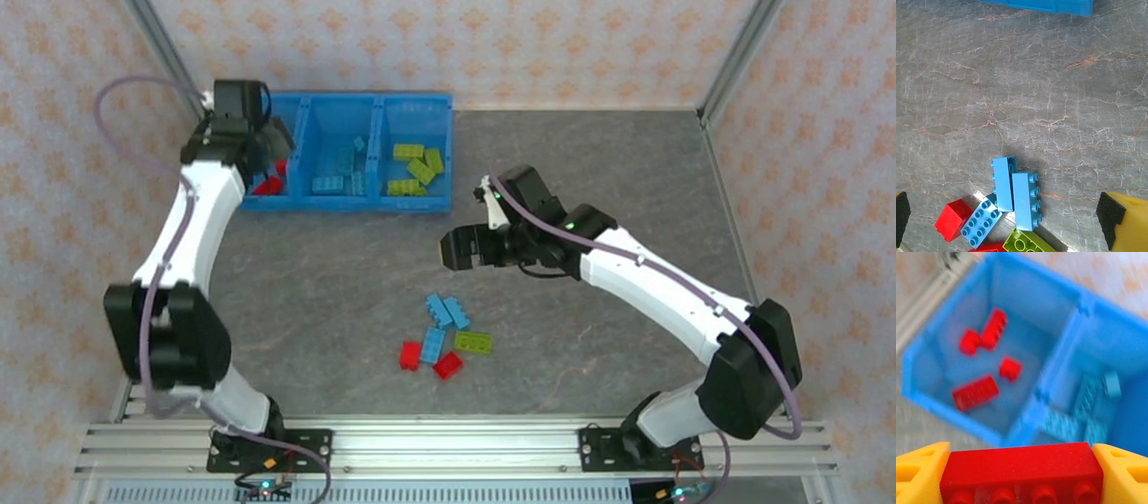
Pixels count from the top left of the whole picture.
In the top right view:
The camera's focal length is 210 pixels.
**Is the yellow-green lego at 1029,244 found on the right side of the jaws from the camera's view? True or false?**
True

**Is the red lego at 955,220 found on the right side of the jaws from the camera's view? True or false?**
False

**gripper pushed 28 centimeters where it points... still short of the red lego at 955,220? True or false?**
False

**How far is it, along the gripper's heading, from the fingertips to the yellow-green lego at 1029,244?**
0.084 meters

